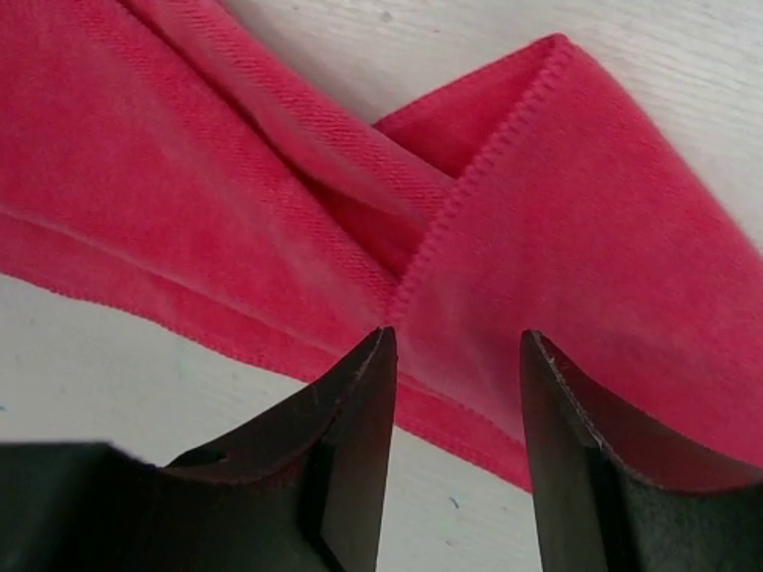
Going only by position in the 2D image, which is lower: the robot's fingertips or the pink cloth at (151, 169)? the robot's fingertips
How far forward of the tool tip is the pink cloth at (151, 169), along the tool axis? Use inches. about 3.2 inches
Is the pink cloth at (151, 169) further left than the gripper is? yep
